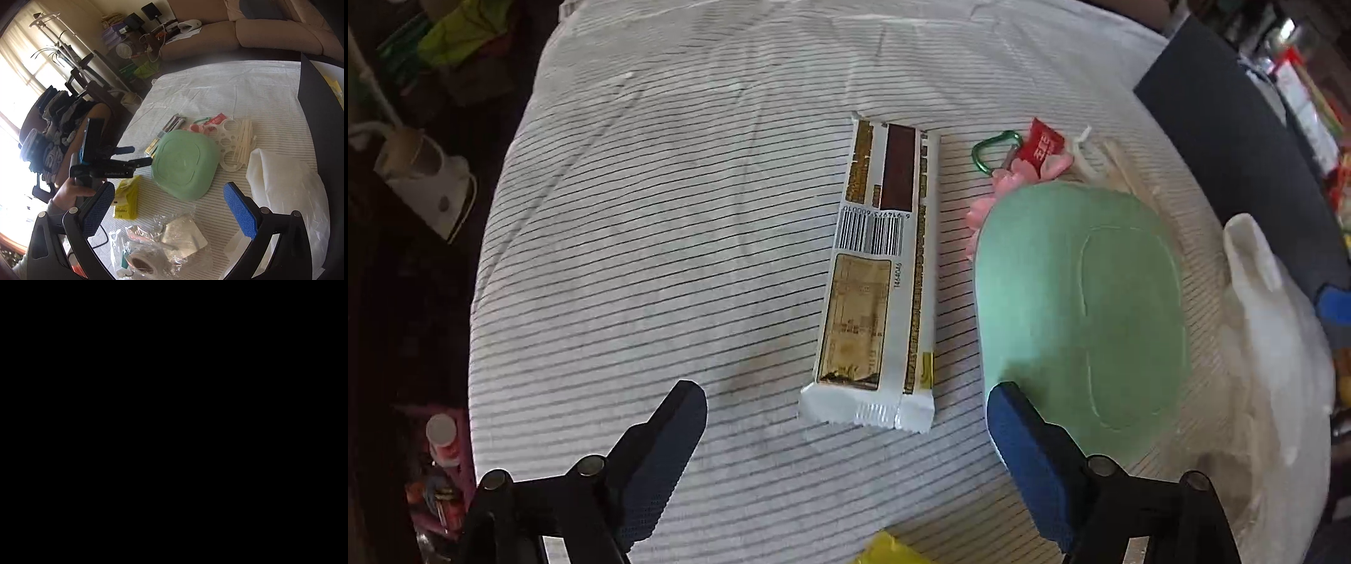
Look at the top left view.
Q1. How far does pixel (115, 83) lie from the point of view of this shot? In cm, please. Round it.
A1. 123

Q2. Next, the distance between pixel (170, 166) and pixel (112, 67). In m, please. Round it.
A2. 1.21

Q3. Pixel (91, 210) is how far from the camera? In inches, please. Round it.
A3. 3

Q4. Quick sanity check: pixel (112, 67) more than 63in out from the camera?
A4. Nope.

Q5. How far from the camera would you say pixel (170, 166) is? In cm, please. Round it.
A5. 23

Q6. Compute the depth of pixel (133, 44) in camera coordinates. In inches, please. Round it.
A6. 47

